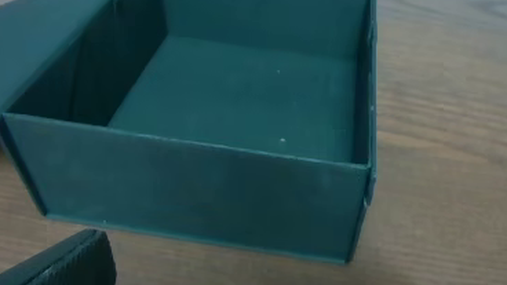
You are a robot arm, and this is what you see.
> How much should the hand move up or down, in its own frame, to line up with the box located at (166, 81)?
Down: 7.4 centimetres.
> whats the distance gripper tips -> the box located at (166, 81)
29.1 centimetres.
